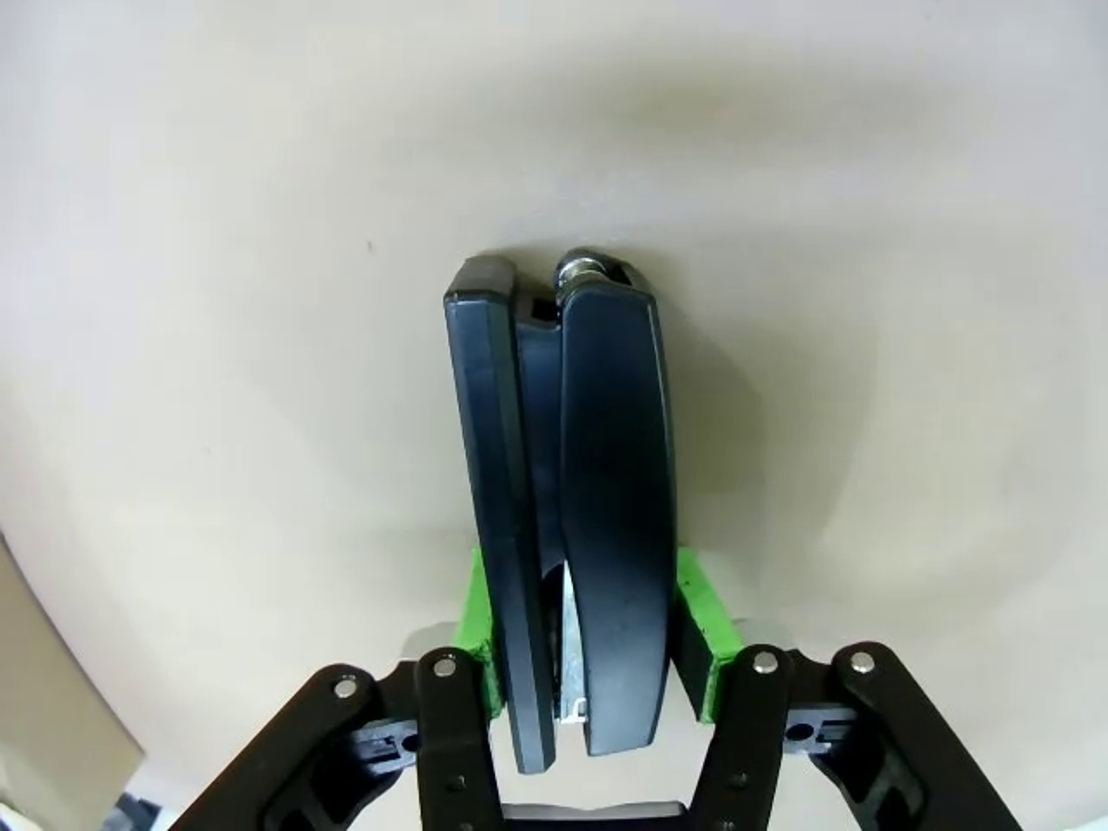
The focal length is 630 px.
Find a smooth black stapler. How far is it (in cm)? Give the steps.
Position in the image: (587, 435)
Opposite edges: (476, 519), (673, 491)
Apparent size = √((673 - 476)² + (519 - 491)²) = 199 px
Actual size ≈ 3.5 cm
Distance from the camera = focal length · actual size / apparent size = 630 · 3.5 / 199 = 11.1 cm
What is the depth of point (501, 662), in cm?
12.2
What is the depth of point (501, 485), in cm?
10.6
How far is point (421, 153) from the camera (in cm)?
11.5
